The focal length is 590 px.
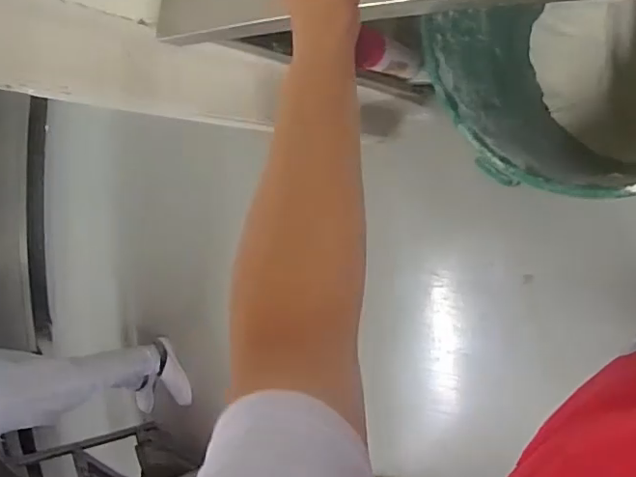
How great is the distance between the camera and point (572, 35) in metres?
0.911

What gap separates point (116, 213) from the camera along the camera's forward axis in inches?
94.52

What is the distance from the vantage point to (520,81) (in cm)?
88.4

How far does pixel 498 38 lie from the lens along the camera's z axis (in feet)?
2.721

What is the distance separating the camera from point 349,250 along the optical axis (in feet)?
1.332

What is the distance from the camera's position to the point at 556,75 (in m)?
0.932

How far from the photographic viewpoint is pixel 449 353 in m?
1.527
